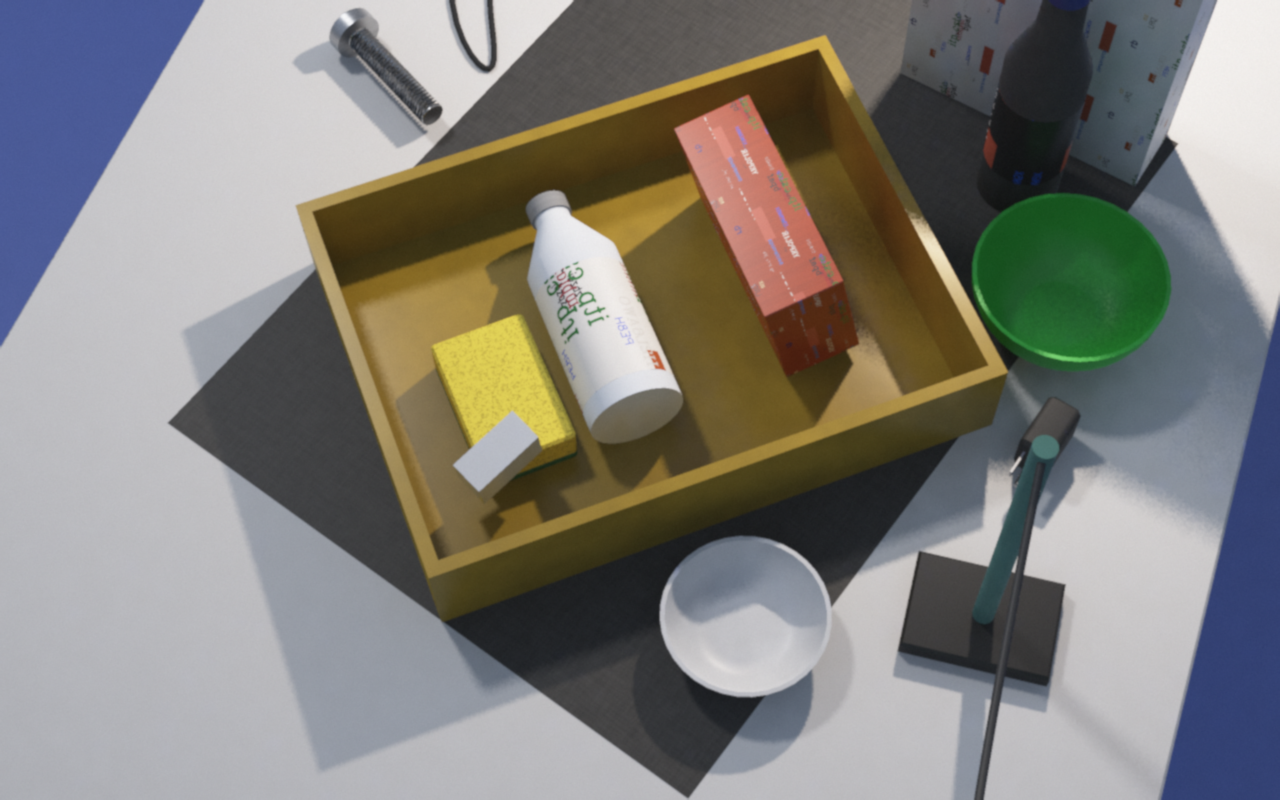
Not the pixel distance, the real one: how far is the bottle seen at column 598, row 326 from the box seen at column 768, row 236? 0.13 m
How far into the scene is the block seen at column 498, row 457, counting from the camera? 1.25 m
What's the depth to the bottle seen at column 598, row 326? 1.29 m
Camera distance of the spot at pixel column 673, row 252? 1.40 m
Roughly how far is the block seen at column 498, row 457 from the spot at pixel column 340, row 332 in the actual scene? 0.14 m
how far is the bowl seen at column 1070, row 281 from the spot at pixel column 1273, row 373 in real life 0.87 m
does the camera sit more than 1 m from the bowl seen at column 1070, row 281 Yes
